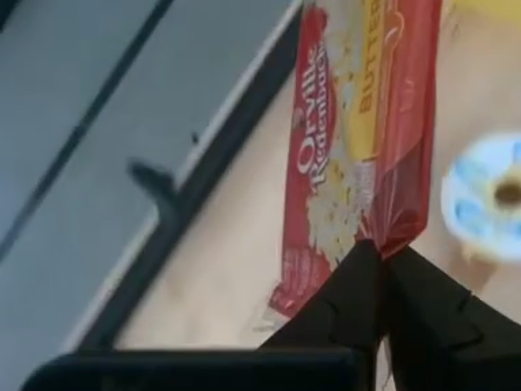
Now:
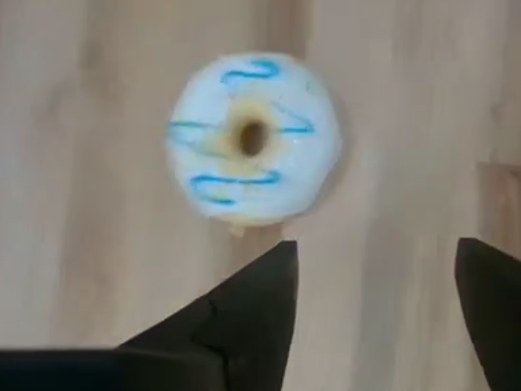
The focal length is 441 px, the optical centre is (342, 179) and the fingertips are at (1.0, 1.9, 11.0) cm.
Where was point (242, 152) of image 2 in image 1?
[500, 201]
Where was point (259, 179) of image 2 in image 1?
[507, 229]
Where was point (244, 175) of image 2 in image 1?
[497, 219]
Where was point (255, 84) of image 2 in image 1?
out of view
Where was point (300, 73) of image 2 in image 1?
out of view
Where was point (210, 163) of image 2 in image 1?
[475, 199]
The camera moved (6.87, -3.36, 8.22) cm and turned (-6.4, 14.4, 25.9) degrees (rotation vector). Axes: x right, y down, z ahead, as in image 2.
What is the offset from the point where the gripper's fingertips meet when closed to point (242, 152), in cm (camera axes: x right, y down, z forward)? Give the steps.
In image 1: (500, 201)
Lens distortion: small
With the camera's turn undone = (500, 201) rotated by (6.4, -14.4, -25.9) degrees = (371, 109)
Shift in x = 371 − 242 = 129 px
Pixels from centre = 371 − 342 = 29 px
Depth = (focal length × move right − pixels from centre × move ahead) / shift = (441 × 6.87 − 29 × 8.22) / 129 = (3029.67 − 238.38) / 129 = 2791.29 / 129 = 21.6 cm
Right of the camera = (x − centre x) × depth / focal length = (242 − 342) × 21.6 / 441 = -4.9 cm
Down from the camera = (y − centre y) × depth / focal length = (152 − 179) × 21.6 / 441 = -1.3 cm
From the fingertips = (right, down, depth) − fingertips = (-4.9, -1.3, 21.6) − (1.0, 1.9, 11.0) = (-5.9, -3.2, 10.6) cm
Between the fingers? no
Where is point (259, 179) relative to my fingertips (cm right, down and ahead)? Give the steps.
In image 1: (507, 229)
Lens distortion: small
With the camera's turn undone = (507, 229) rotated by (6.4, -14.4, -25.9) degrees = (387, 131)
Shift in x = 387 − 259 = 128 px
Pixels from centre = 387 − 342 = 45 px
Depth = (focal length × move right − pixels from centre × move ahead) / shift = (441 × 6.87 − 45 × 8.22) / 128 = (3029.67 − 369.9) / 128 = 2659.77 / 128 = 20.8 cm
Right of the camera = (x − centre x) × depth / focal length = (259 − 342) × 20.8 / 441 = -3.9 cm
Down from the camera = (y − centre y) × depth / focal length = (179 − 179) × 20.8 / 441 = 0.0 cm
From the fingertips = (right, down, depth) − fingertips = (-3.9, 0.0, 20.8) − (1.0, 1.9, 11.0) = (-4.9, -1.9, 9.8) cm
Between the fingers? no
